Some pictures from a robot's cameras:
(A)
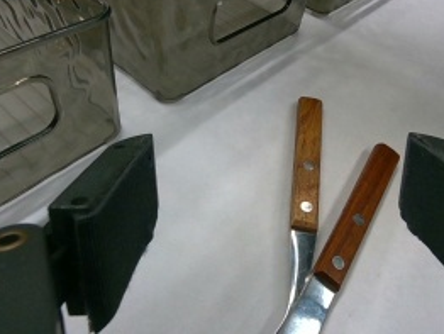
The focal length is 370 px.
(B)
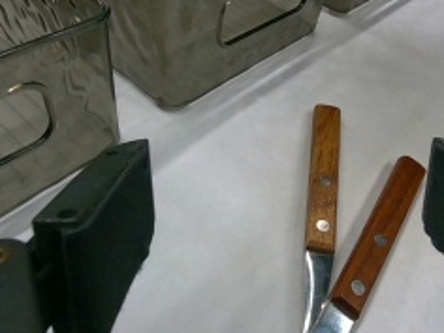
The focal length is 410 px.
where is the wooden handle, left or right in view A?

right

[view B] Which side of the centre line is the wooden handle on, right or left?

right

